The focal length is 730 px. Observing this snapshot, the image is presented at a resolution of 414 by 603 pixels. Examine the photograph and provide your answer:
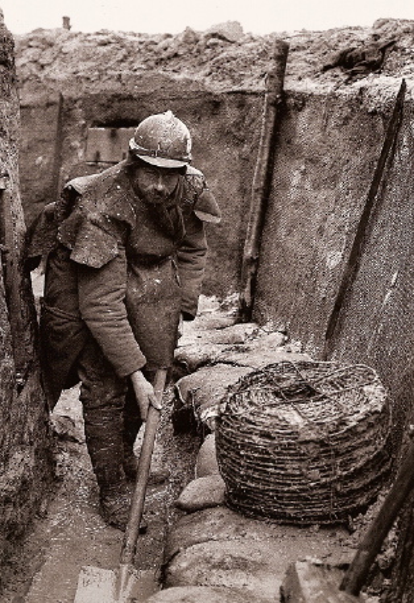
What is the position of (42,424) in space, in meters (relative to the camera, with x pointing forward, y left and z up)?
(3.75, 0.83, -0.62)

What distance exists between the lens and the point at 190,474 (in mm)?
4096

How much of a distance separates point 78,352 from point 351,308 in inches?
66.5

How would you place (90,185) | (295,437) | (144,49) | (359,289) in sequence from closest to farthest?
(295,437) < (90,185) < (359,289) < (144,49)

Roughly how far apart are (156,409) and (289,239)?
9.10ft

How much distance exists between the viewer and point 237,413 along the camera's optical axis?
295cm

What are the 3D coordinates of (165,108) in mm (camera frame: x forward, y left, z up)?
(7141, 410, 1903)

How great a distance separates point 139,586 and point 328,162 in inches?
137

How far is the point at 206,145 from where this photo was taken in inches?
274

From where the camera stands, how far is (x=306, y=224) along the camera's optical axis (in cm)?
561

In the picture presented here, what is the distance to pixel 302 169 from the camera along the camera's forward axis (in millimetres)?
5891

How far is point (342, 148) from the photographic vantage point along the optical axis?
5.27 m

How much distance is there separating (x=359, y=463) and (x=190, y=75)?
17.2ft

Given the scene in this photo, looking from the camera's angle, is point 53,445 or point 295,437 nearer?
point 295,437

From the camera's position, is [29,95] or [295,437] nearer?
[295,437]

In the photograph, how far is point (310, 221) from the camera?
5.55 m

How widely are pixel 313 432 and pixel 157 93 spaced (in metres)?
5.17

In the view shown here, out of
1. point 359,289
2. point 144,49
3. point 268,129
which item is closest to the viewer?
point 359,289

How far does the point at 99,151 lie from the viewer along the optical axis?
24.2 ft

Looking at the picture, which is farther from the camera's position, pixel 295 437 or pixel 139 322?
pixel 139 322

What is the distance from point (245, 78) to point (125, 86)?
1.26 metres

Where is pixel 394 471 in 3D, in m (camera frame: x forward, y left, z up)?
(2.90, -0.73, -0.66)

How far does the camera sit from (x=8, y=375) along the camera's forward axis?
314cm
